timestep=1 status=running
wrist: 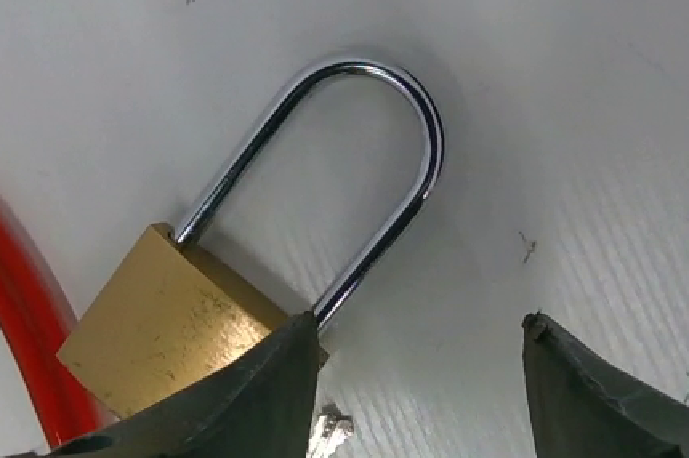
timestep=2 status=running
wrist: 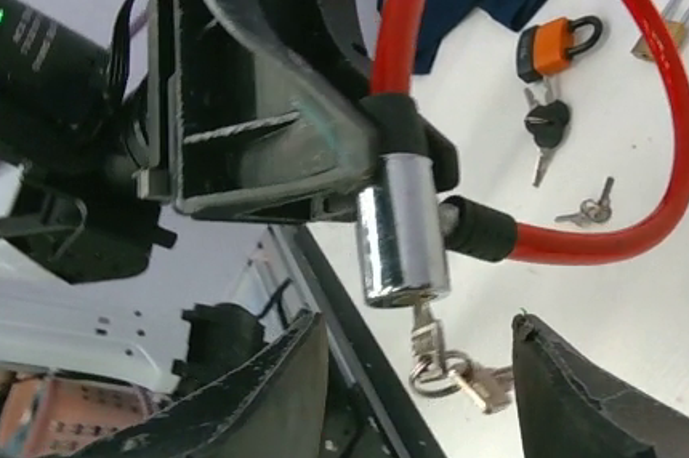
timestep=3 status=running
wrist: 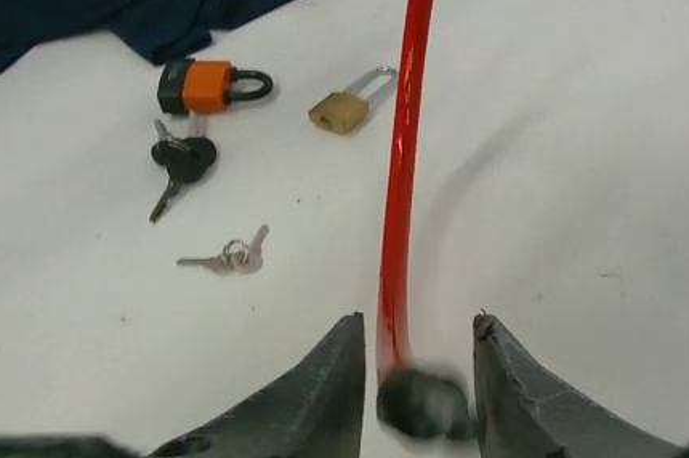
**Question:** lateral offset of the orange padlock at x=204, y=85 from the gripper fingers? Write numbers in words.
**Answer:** Left: one hundred forty-five millimetres

